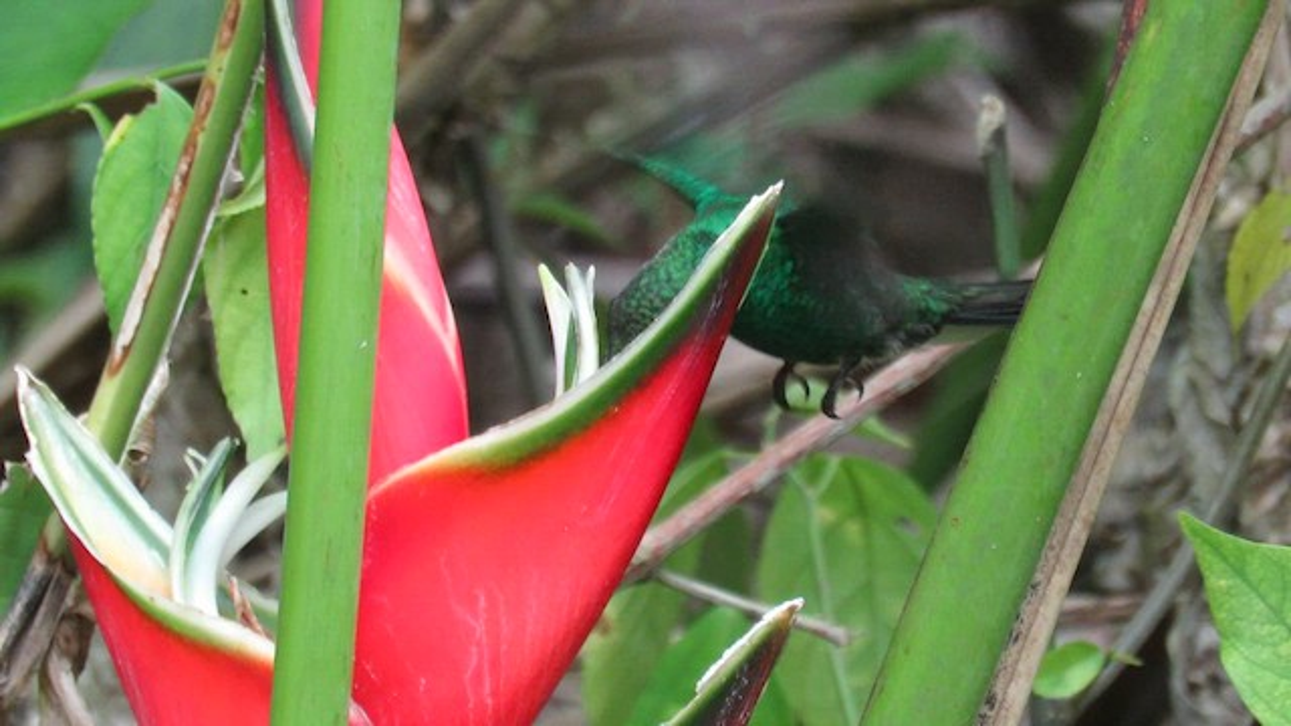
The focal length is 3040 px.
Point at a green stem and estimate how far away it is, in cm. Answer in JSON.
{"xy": [999, 186], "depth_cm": 73.8}
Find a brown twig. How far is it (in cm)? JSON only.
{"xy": [785, 456], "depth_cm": 68.4}
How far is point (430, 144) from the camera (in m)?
0.939
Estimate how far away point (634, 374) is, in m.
0.445
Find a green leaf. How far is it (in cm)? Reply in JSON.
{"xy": [134, 192], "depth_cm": 55.7}
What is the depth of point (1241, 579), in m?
0.471
